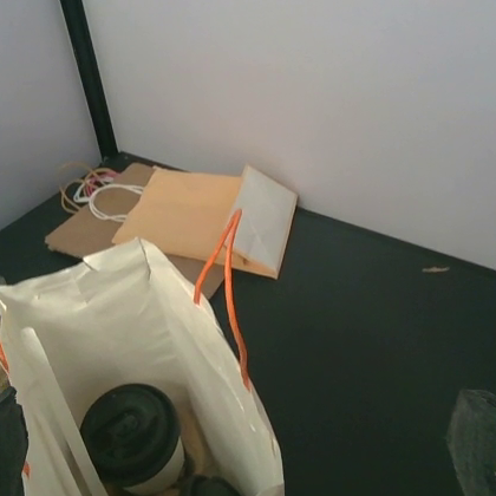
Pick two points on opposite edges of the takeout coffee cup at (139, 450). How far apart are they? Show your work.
Actual span ~ 10.1 cm
Edges: (114, 388), (156, 492)
Apparent span = sqrt((156 - 114)**2 + (492 - 388)**2) = 112 px
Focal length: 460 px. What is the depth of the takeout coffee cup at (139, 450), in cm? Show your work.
Depth = focal length * actual span / apparent span = 460 * 10.1 / 112 = 41.5 cm
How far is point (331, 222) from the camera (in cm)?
78.8
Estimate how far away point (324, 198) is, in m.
0.802
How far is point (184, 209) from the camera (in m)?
0.788
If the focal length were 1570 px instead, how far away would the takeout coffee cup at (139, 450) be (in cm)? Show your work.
Depth = focal length * actual span / apparent span = 1570 * 10.1 / 112 = 141.6 cm
